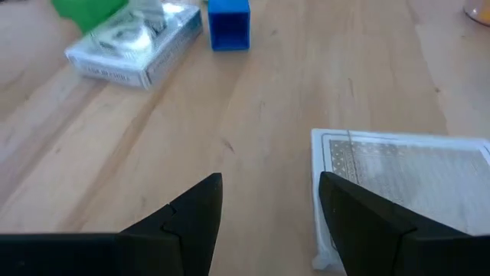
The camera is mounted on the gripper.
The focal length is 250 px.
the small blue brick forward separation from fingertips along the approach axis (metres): 0.123
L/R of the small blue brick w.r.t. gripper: left
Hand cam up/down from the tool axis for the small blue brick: up
